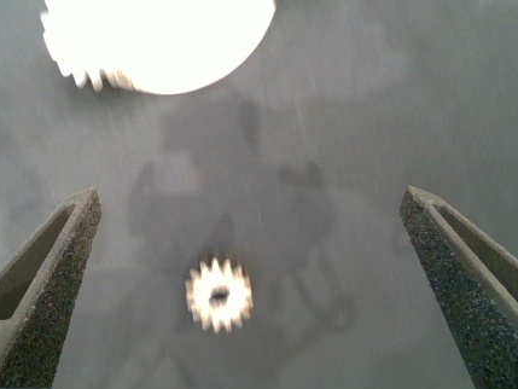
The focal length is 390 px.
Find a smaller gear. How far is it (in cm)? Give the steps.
Pixel: (217, 285)
Endpoints: (219, 261), (219, 331)
Size in pixels = 331 - 261 = 70 px
True size ≈ 4.6 cm
Depth = focal length × true size / size in pixels = 390 × 4.6 / 70 = 25.6 cm
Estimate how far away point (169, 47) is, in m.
0.234
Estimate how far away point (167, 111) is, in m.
0.244
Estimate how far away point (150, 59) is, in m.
0.236
